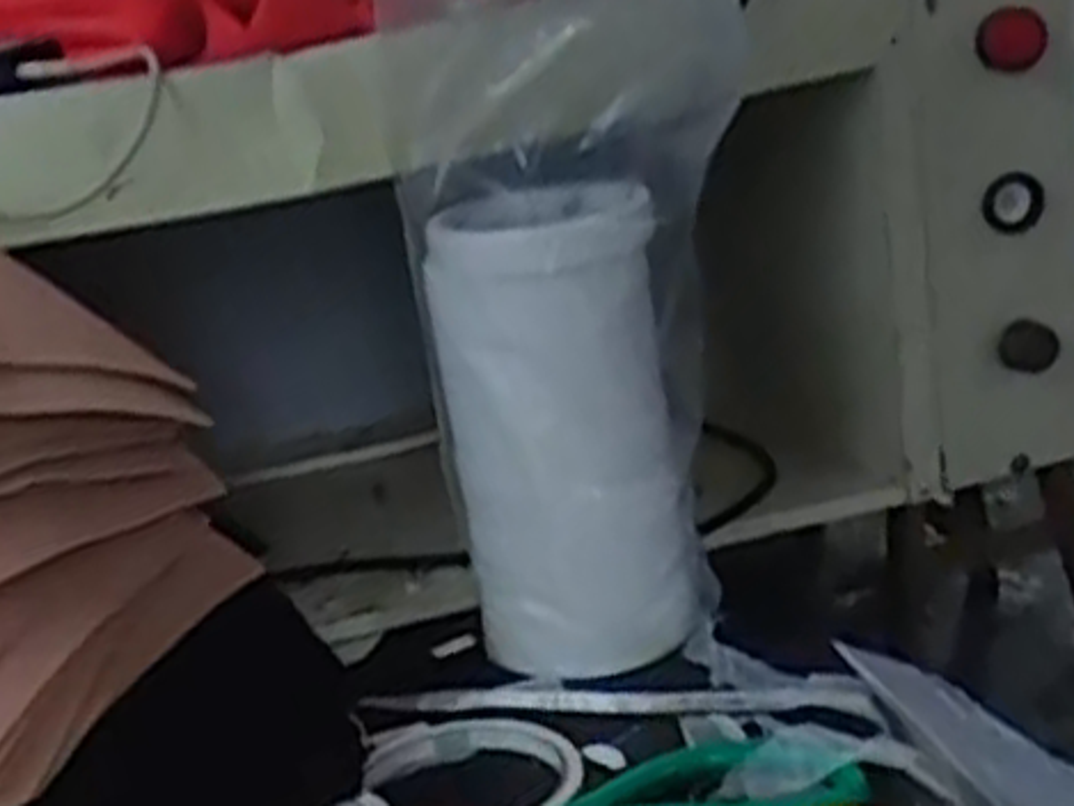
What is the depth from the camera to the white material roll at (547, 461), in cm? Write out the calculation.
Opposite edges: (531, 188), (594, 678)
Actual size across the view ≈ 20.3 cm
Size in pixels = sqrt((594 - 531)^2 + (678 - 188)^2) = 494 px
Focal length ≈ 1520 px
Distance = focal length * actual size / size in pixels = 1520 * 20.3 / 494 = 62.5 cm
